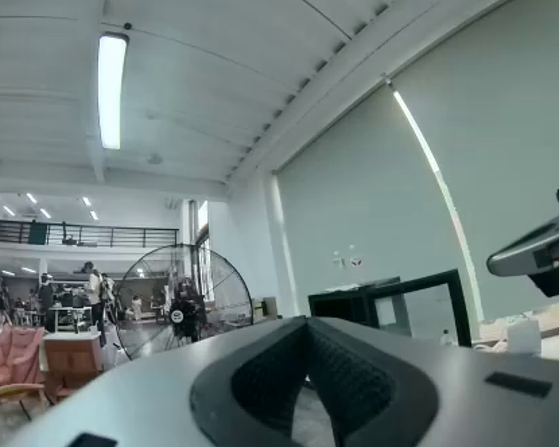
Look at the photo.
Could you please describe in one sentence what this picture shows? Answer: The picture shows a low view of a high-ceilinged indoor workspace, with a large round fan, tall pale window shades, a railed upper level and people in the background at the left.
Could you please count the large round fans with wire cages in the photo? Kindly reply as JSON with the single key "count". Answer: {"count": 1}
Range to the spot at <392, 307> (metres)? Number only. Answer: 0.72
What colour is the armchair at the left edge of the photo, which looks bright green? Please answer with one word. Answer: Pink
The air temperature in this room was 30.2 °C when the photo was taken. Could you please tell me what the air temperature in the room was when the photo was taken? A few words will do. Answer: It was 30.2 °C.
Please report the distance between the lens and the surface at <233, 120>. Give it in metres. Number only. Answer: 2.29
